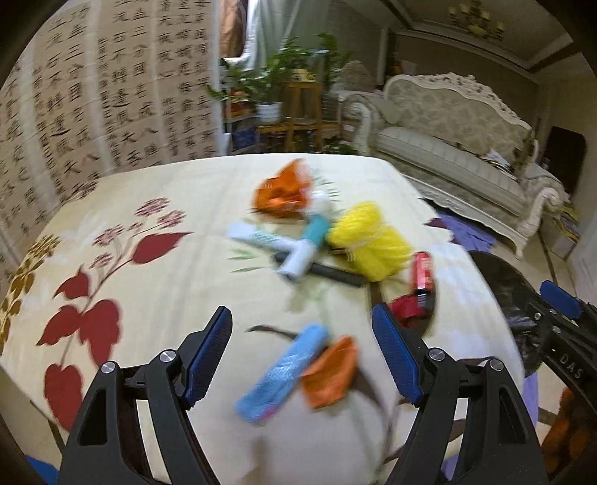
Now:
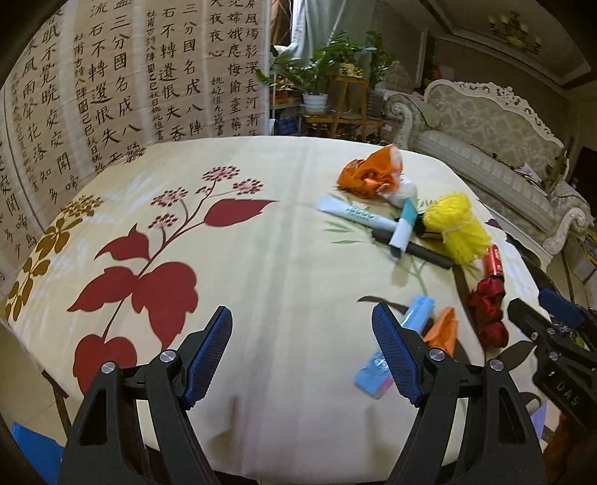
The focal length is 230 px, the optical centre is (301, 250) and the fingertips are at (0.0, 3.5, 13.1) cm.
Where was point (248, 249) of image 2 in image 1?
[160, 284]
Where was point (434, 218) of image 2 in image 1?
[336, 235]
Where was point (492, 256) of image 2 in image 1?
[418, 267]
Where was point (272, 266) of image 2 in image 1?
[176, 300]
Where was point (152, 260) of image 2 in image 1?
[92, 298]
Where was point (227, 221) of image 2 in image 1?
[148, 257]
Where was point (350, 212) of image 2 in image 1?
[254, 237]
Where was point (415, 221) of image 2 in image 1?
[323, 238]
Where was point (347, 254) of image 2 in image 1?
[246, 283]
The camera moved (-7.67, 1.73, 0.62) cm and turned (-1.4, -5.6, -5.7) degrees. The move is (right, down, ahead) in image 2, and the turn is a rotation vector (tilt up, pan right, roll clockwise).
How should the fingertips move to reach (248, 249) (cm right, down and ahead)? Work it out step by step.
Same point in image 1: (160, 284)
Lens distortion: too large to triangulate
Estimated depth ≈ 20.8 cm
Right of the camera = (x - centre x) × depth / focal length = (248 - 301) × 20.8 / 230 = -4.8 cm
Down from the camera = (y - centre y) × depth / focal length = (249 - 250) × 20.8 / 230 = -0.1 cm
From the fingertips = (right, down, depth) - fingertips = (-4.8, -0.1, 20.8) - (0.0, 3.5, 13.1) = (-4.8, -3.6, 7.7) cm
Would the fingertips close on that exact spot? no
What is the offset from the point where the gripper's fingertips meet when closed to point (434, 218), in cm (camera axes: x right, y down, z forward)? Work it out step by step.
Same point in image 1: (336, 235)
Lens distortion: too large to triangulate
Estimated depth ≈ 19.6 cm
Right of the camera ≈ 13.0 cm
Down from the camera ≈ -3.2 cm
From the fingertips = (right, down, depth) - fingertips = (13.0, -3.2, 19.6) - (0.0, 3.5, 13.1) = (13.0, -6.7, 6.5) cm
Would the fingertips close on that exact spot? no
